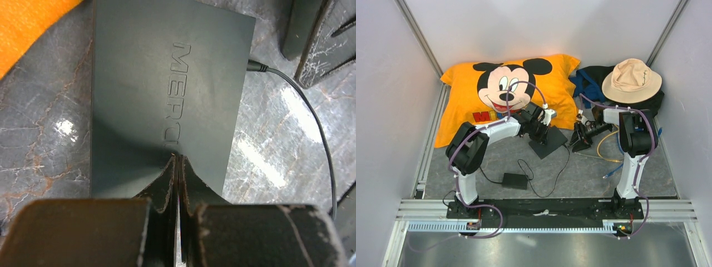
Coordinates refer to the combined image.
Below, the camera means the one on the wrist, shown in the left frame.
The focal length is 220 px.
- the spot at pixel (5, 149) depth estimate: 13.5 cm.
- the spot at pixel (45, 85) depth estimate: 13.3 cm.
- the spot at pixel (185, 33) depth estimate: 12.9 cm.
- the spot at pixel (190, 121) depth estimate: 14.8 cm.
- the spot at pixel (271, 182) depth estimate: 23.0 cm.
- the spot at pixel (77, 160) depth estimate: 15.3 cm.
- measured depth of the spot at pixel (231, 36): 13.9 cm.
